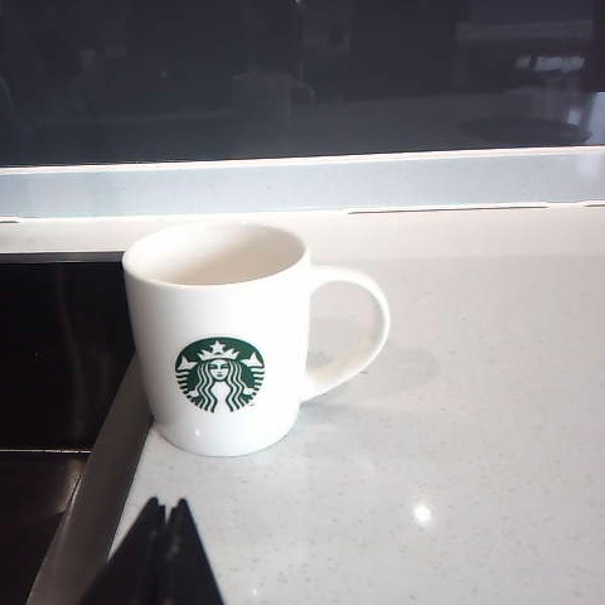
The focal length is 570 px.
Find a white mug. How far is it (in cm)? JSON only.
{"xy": [223, 334], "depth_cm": 22.2}
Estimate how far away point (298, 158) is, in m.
0.58
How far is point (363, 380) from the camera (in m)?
0.32
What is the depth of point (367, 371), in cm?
32.9
